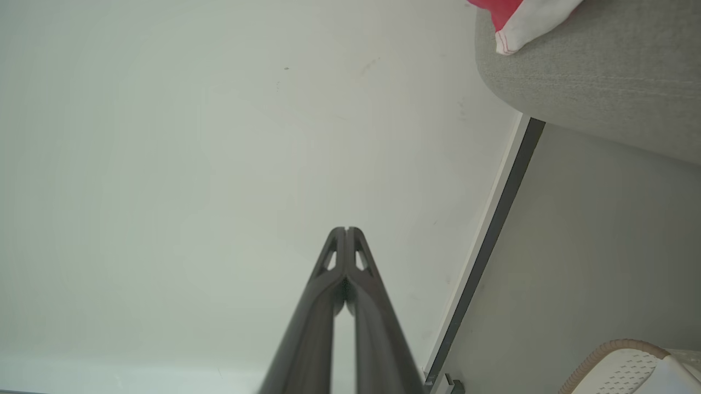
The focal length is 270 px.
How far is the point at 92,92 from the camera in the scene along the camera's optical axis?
518 millimetres

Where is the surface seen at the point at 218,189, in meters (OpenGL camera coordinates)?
(-0.316, 0.070, -0.642)

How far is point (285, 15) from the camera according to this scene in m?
0.48

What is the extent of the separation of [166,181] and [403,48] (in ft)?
1.97

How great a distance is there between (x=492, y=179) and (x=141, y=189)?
854 millimetres

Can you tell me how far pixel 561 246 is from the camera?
549 millimetres

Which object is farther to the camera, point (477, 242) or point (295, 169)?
point (477, 242)

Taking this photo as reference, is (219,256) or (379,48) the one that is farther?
(219,256)

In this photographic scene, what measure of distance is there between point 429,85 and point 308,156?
0.30m

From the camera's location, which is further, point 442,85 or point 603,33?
point 442,85

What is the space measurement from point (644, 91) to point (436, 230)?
1.940 feet

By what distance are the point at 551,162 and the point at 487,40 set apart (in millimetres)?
426

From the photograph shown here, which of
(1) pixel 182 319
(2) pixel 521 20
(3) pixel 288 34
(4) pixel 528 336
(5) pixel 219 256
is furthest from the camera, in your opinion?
(1) pixel 182 319

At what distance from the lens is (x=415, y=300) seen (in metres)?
0.85

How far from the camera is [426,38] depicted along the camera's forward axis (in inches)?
20.15

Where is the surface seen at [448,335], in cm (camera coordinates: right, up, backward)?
(34.4, -41.3, -93.0)

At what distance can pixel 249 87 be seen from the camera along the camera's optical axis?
54.0 centimetres

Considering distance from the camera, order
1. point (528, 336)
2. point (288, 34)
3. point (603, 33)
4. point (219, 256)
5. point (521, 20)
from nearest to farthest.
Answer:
1. point (603, 33)
2. point (521, 20)
3. point (288, 34)
4. point (528, 336)
5. point (219, 256)

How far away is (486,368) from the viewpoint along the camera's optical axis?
0.76m

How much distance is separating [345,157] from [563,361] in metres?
0.63

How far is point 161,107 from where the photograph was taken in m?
0.55

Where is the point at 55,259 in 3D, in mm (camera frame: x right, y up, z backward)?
(-812, -115, -697)

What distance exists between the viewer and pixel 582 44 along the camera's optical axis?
0.17 metres
